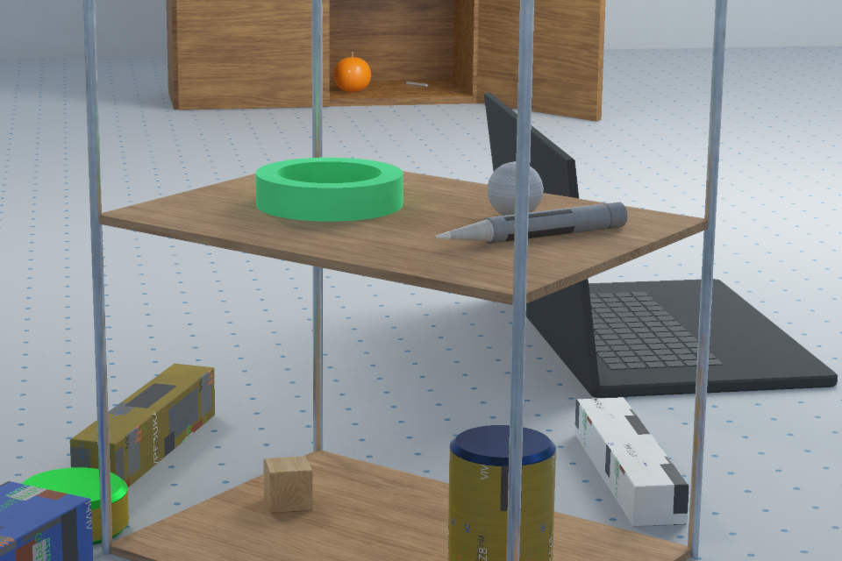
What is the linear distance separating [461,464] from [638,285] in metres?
0.854

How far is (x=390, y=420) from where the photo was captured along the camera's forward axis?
173.2cm

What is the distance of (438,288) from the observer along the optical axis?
1209 millimetres

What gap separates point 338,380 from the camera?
184.0 centimetres

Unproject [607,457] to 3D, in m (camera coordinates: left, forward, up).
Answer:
(-0.152, 1.578, -0.144)

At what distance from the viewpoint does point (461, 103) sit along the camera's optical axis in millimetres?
3314

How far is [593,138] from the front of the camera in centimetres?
302.4

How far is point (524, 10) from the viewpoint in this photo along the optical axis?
3.694 ft

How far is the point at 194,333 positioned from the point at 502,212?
69.3cm

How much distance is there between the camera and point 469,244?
51.15 inches

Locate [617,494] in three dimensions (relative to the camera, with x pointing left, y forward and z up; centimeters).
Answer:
(-15.7, 154.7, -17.2)

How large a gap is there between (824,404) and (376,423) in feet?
1.371

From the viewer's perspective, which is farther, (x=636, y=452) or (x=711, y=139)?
(x=636, y=452)

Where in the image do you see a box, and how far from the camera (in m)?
(631, 463), 1.538 m

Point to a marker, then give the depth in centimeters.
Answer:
(544,223), 131.0 centimeters

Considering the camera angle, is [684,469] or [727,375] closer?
[684,469]

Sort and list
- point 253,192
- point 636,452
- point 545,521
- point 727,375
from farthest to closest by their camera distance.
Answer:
point 727,375
point 636,452
point 253,192
point 545,521

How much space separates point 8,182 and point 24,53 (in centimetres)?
114.3

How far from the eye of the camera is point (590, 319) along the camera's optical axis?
1.775 m
